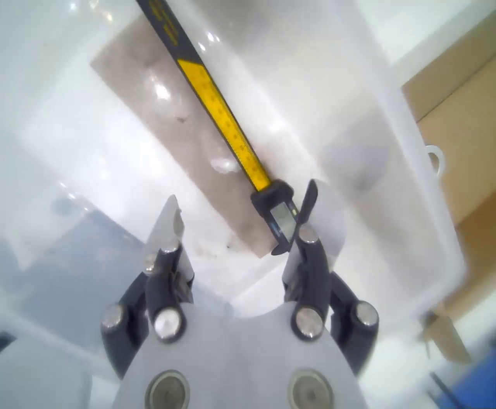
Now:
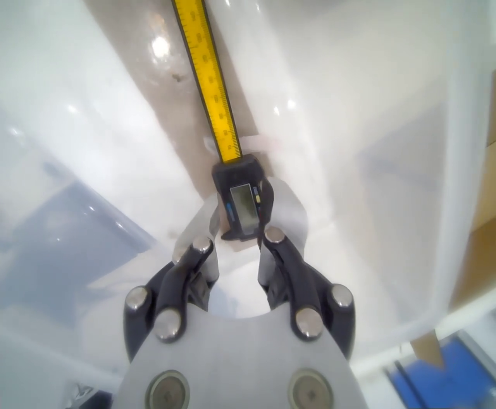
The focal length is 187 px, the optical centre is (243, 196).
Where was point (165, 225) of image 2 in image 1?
hidden
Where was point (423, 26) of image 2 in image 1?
[360, 29]
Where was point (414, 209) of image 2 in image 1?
[398, 196]
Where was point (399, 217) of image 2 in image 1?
[386, 206]
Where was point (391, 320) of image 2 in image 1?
[411, 324]
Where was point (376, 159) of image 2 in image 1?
[345, 151]
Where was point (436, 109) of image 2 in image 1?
[392, 98]
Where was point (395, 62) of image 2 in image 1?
[341, 65]
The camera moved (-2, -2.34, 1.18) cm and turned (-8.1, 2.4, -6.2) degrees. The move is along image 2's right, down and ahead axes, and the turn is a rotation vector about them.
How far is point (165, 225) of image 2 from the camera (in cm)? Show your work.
In image 1: hidden, so can't triangulate
Estimated depth ≈ 16.4 cm
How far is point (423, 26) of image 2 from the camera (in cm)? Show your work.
In image 1: (360, 29)
Lens distortion: too large to triangulate
Estimated depth ≈ 10.7 cm
